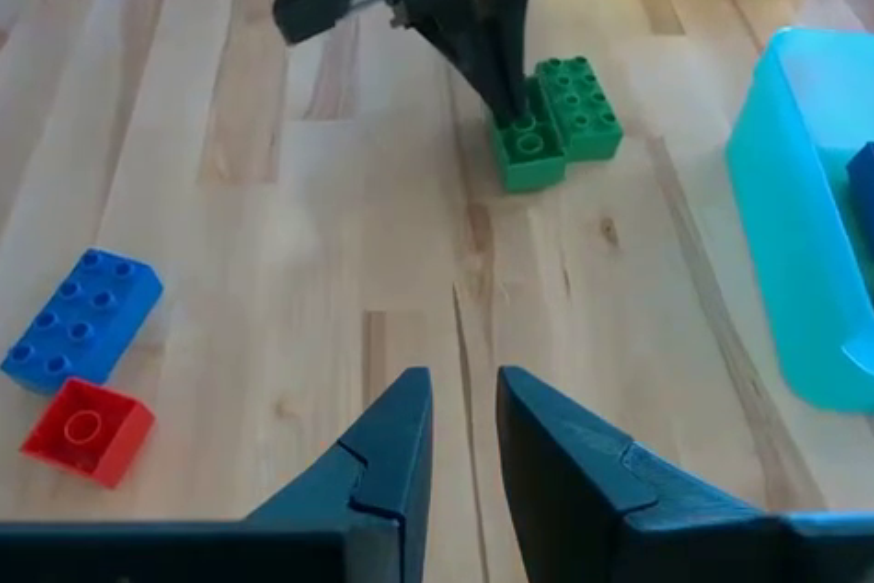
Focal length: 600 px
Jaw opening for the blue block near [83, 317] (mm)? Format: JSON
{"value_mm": 36}

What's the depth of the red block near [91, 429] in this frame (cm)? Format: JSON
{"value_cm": 22.9}

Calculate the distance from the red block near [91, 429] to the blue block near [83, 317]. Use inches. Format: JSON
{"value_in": 1.9}

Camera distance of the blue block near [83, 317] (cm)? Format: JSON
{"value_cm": 24.8}

